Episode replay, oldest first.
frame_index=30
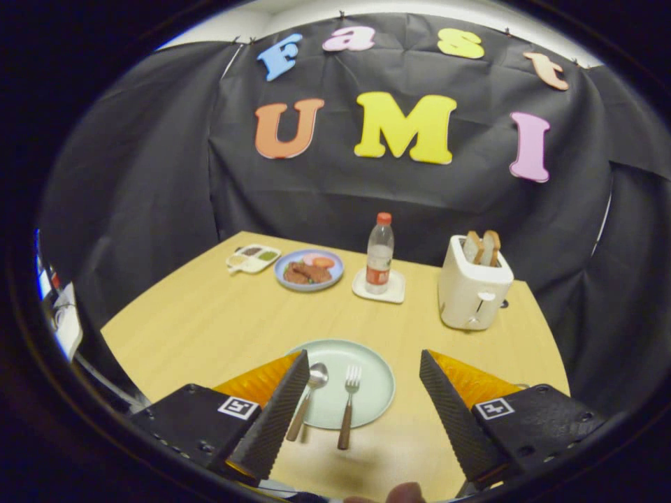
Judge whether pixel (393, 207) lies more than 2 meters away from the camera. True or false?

False

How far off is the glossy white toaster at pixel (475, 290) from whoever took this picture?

0.364 meters

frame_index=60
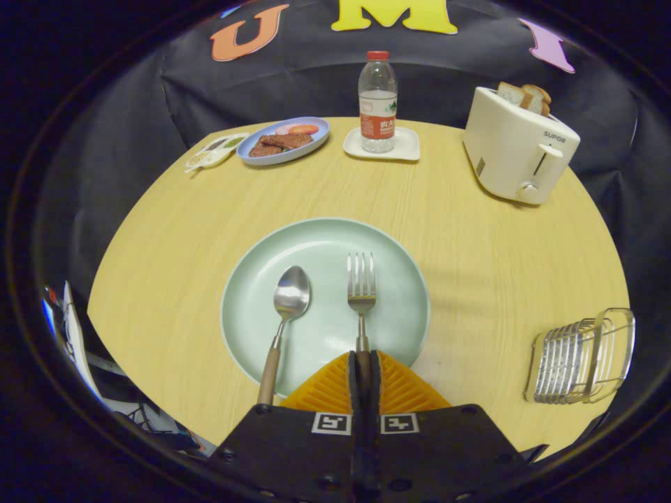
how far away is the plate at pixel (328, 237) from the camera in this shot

0.253 meters

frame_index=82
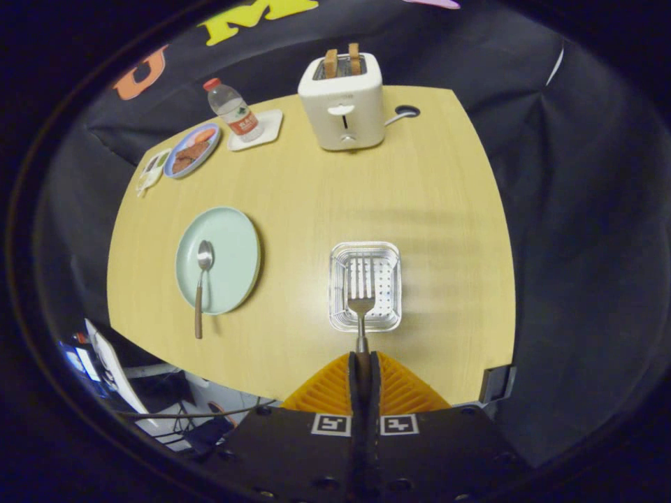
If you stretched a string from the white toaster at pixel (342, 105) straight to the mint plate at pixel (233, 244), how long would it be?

0.315 meters

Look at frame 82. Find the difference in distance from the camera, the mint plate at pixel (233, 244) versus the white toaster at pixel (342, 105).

0.116 meters

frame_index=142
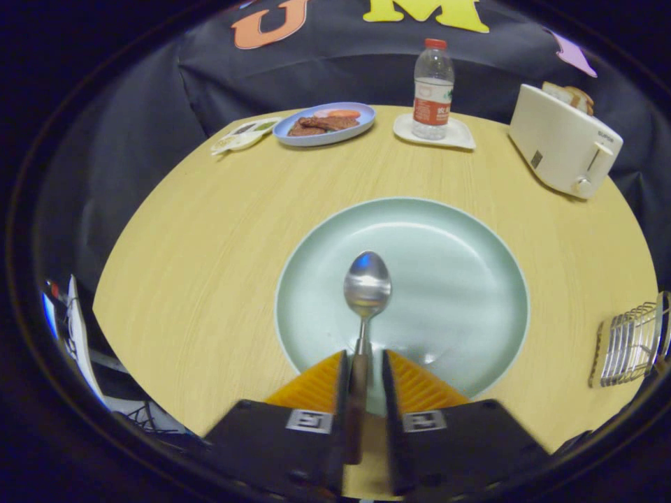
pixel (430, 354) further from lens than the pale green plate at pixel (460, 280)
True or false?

False

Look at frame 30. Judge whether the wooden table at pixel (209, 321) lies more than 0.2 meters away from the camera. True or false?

True

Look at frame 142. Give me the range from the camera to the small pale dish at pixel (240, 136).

0.421 meters

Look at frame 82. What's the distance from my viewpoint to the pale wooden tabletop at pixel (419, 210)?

0.342 meters

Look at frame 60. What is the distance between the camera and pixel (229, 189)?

0.365 meters

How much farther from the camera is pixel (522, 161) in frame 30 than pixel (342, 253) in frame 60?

0.249 meters

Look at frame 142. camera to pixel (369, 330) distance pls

0.163 meters

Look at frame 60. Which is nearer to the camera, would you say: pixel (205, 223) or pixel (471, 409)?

Pixel (471, 409)

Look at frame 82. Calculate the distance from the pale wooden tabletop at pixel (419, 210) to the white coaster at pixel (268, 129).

0.412 meters

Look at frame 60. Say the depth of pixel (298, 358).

0.188 meters

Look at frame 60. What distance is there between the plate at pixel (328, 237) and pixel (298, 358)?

0.150 meters

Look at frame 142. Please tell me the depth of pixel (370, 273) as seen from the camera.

0.177 meters

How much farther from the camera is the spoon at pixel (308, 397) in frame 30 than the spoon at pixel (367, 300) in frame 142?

0.116 meters

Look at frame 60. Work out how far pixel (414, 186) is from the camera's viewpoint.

0.308 meters

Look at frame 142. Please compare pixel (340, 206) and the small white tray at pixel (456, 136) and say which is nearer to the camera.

Pixel (340, 206)

